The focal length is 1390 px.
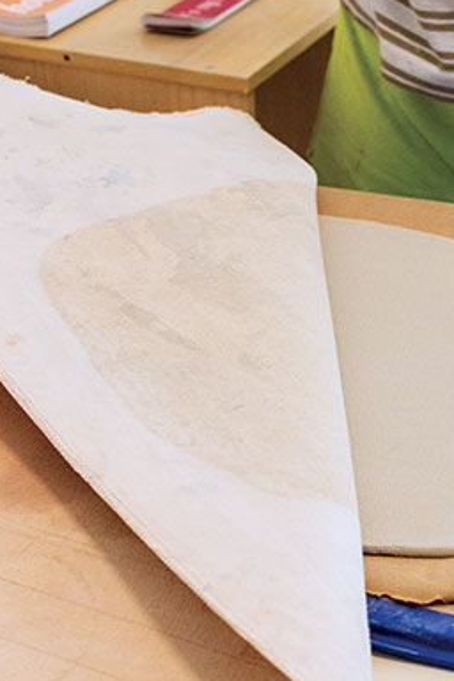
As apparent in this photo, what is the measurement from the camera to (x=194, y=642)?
25.7 inches

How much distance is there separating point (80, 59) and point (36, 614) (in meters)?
1.05

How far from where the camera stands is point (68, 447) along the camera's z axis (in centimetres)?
71

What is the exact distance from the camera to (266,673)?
64 cm

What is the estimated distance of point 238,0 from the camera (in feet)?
5.52

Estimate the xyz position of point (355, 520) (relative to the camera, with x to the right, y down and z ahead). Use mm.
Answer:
(63, 88, 678)

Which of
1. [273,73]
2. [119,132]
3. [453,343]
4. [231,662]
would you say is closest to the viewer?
[231,662]

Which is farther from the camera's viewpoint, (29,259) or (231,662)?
(29,259)

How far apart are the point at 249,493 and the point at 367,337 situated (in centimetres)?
20

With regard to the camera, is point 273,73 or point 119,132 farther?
point 273,73

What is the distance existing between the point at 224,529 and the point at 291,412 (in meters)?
0.09

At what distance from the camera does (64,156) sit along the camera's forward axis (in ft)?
3.13

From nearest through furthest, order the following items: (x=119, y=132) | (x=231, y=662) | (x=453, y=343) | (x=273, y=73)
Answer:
(x=231, y=662)
(x=453, y=343)
(x=119, y=132)
(x=273, y=73)

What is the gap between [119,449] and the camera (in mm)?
710

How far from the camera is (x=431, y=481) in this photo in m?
0.73

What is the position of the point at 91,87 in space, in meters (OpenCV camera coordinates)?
(-0.16, -0.30, 1.64)

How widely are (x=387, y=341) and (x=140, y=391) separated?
0.17 metres

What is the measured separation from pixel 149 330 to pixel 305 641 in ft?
0.81

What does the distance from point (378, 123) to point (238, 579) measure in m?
0.65

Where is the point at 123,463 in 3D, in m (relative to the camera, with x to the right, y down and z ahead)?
(-0.05, 0.06, 0.70)

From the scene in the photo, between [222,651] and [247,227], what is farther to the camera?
[247,227]

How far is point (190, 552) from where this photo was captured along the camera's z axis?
0.65m

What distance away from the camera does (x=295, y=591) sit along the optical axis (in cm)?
63
